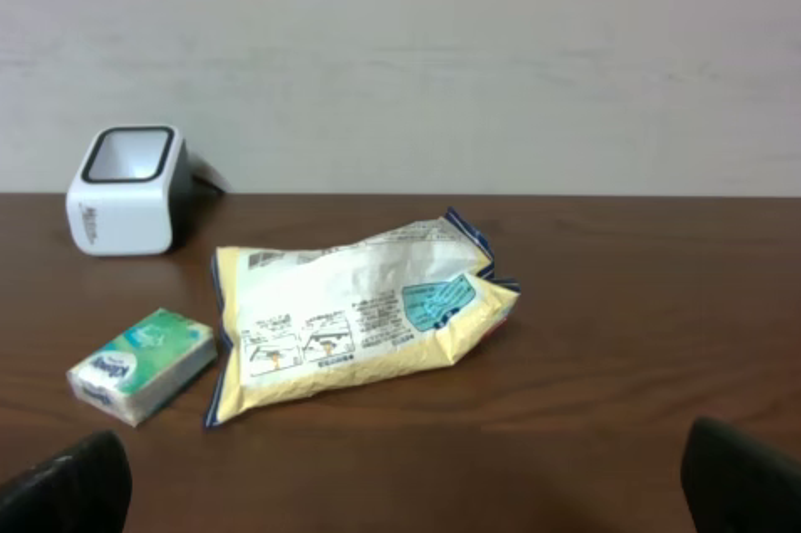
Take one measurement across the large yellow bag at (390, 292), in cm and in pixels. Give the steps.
Real span: about 17.9 cm
Edge pixels: (222, 335), (493, 266)
Span in pixels = sqrt((493 - 222)^2 + (335 - 266)^2) = 280 px
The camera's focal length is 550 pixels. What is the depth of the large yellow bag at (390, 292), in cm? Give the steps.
Distance = focal length * real span / span in pixels = 550 * 17.9 / 280 = 35.2 cm
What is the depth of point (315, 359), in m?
0.318
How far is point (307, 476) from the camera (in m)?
0.286
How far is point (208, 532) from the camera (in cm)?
25.9
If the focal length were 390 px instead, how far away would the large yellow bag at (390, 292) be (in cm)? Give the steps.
Distance = focal length * real span / span in pixels = 390 * 17.9 / 280 = 24.9 cm
